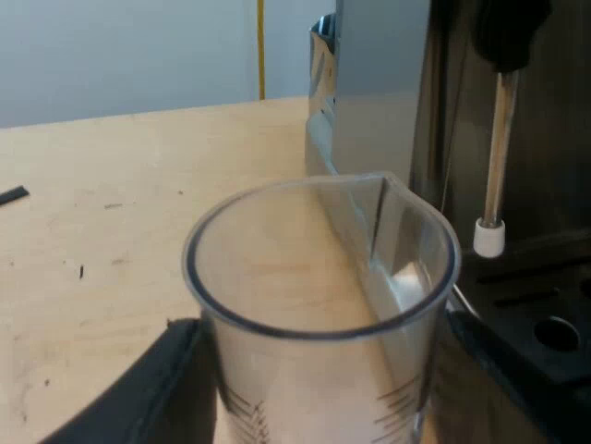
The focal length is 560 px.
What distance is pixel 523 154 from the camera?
0.835 feet

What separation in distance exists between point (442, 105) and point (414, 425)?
0.156 meters

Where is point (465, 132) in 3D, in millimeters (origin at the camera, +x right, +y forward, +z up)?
(69, 239, 44)

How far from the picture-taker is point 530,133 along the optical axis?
0.248 metres

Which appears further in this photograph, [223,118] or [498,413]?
[223,118]

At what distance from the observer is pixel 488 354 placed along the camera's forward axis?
0.095m

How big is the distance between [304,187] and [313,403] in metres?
0.050

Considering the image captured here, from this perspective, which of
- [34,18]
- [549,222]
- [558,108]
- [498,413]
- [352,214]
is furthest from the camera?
[34,18]

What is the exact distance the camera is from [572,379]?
230 millimetres

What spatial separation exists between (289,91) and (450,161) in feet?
2.722

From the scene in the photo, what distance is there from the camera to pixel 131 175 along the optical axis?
1.449 feet

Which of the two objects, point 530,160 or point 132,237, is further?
point 132,237

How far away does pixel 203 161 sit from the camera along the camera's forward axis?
1.503 feet

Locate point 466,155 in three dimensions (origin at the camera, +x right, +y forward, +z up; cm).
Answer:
(7.2, 24.6, 3.5)

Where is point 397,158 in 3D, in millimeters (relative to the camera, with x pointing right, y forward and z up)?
(45, 264, 36)

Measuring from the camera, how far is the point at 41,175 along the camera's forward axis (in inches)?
17.34

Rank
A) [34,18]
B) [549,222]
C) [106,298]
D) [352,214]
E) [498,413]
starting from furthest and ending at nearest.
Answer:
[34,18], [106,298], [549,222], [352,214], [498,413]

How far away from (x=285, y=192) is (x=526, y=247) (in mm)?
203

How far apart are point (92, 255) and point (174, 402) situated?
0.301 metres

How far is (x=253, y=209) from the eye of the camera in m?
0.128

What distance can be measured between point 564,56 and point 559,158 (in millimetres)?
51

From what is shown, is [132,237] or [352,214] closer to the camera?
[352,214]

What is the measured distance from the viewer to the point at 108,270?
0.359m
